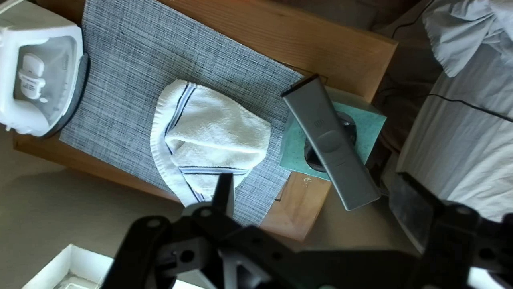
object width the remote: 5.0 cm
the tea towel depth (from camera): 53.7 cm
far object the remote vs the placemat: the placemat
